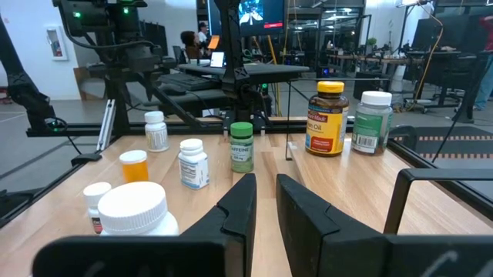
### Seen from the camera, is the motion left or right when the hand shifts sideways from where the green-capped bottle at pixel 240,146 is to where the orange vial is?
left

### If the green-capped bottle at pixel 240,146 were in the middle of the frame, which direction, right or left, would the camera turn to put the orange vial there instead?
left

